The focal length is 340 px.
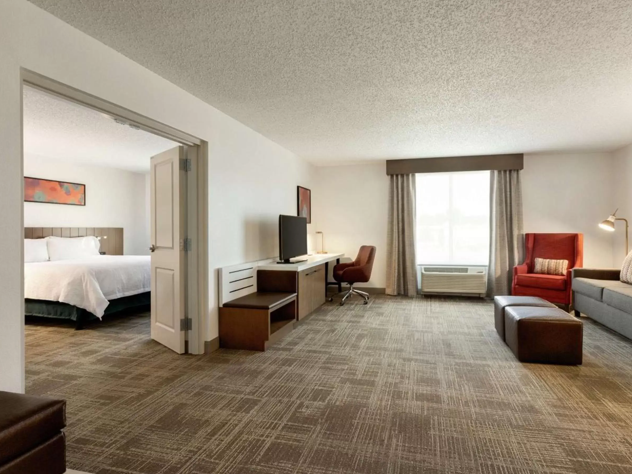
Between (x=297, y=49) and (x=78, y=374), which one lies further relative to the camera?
(x=78, y=374)

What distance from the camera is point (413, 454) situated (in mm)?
1754

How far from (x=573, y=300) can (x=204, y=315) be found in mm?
4720

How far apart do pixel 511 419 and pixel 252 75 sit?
3030 millimetres

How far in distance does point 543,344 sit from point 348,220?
409 cm

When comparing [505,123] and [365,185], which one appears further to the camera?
[365,185]

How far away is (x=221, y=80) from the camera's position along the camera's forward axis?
111 inches

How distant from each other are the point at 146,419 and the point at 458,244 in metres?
5.28

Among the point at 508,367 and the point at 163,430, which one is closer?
the point at 163,430

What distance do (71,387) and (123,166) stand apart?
5331mm

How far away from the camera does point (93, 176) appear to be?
6.96 m

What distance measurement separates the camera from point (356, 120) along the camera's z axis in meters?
3.81

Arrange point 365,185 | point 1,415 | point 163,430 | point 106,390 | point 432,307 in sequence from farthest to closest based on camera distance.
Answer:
point 365,185 → point 432,307 → point 106,390 → point 163,430 → point 1,415

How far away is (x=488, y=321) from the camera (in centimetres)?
422

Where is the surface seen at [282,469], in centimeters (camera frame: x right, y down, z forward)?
(-16, 115, 172)

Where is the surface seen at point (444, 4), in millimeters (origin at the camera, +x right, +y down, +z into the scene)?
(702, -1262, 1770)

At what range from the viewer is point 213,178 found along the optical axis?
135 inches

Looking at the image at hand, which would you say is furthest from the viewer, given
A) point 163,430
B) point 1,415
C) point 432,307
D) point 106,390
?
point 432,307

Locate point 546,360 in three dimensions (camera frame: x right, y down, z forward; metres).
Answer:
(2.04, 1.09, 2.84)

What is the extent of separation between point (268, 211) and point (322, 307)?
1681 mm

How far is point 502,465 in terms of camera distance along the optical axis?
162 cm

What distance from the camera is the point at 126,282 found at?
4.88 metres

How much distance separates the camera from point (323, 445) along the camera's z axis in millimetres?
1877
